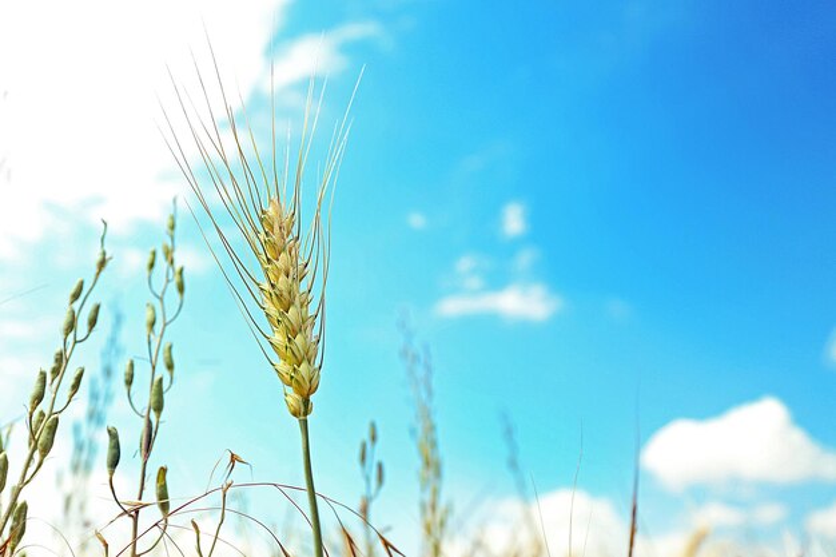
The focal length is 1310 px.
I want to know how far the seed pod at (112, 450) is from the green seed pod at (162, 490). Use centimetres. Round it.
Answer:
2 centimetres.
Work out how far the green seed pod at (162, 490) is from the camera's viewpoint. Use centimetres. Round it.
Answer:
48 centimetres.
Estimate depth: the seed pod at (112, 450). Use centimetres. Round it.
Answer:
48 centimetres.
Estimate depth: the spot at (290, 329). Use centimetres. Round it.
Answer:
45 centimetres.
How far off is the spot at (277, 229) from whoever took this picture? Use centimetres. Round it.
Answer:
48 centimetres.
So how far away from us is the spot at (306, 355) in this picture? Use centimetres. Round it.
Answer:
44 centimetres.
